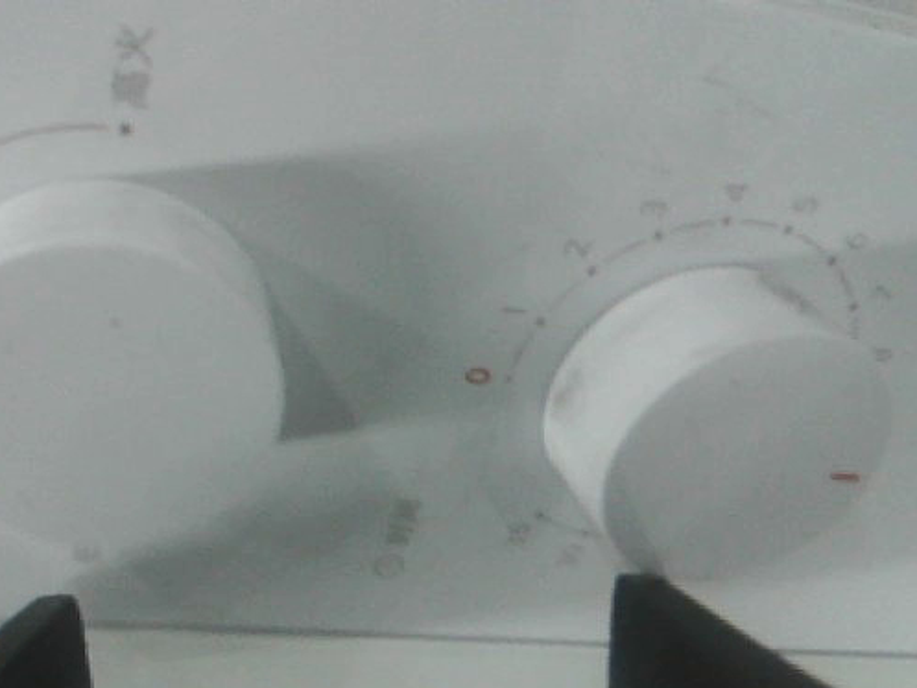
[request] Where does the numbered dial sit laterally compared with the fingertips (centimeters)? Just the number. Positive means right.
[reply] 4.5
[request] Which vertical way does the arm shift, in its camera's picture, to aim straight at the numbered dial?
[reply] up
